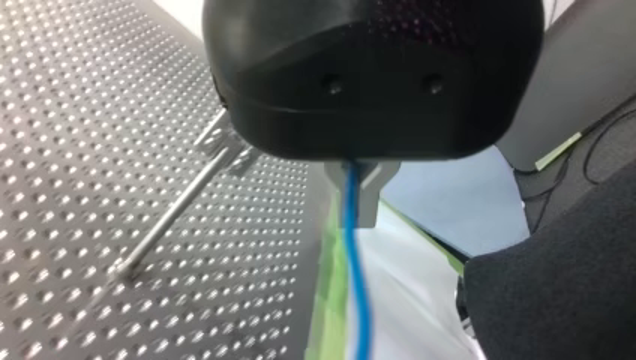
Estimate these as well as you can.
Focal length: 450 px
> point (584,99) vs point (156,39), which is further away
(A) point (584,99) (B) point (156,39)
(A)
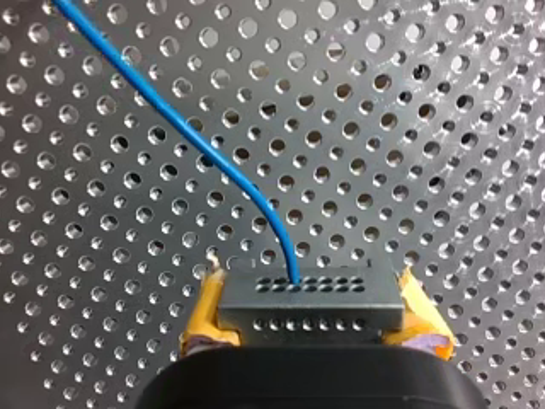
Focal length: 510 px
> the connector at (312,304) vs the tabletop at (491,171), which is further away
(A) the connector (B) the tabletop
(B)
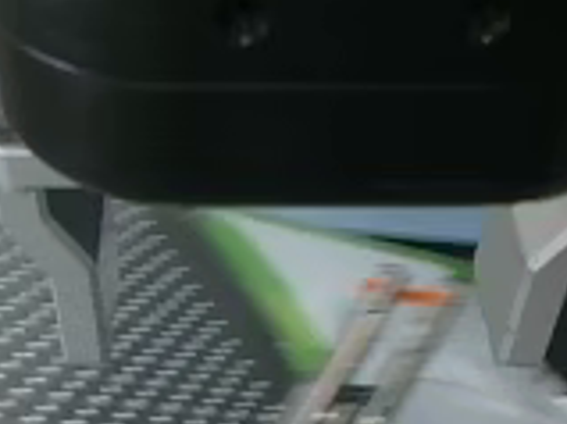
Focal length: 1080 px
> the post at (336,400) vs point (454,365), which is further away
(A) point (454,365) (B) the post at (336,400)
(A)
